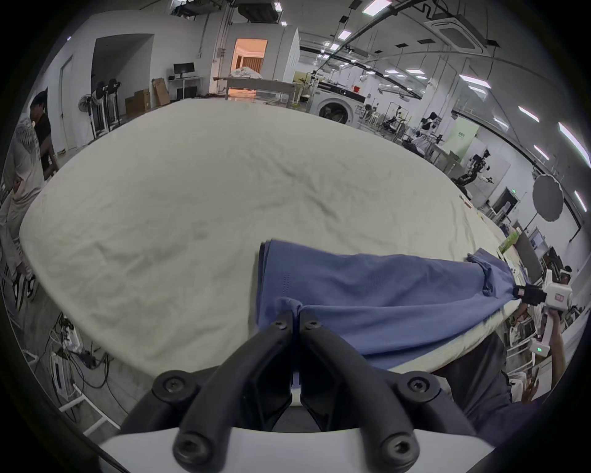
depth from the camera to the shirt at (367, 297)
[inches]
6.8 inches
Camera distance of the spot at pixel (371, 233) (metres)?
0.256 metres
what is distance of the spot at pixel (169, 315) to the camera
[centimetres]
12.0 centimetres
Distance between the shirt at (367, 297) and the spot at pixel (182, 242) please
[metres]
0.213 metres
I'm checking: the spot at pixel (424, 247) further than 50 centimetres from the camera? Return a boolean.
false
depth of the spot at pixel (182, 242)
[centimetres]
16.9 centimetres
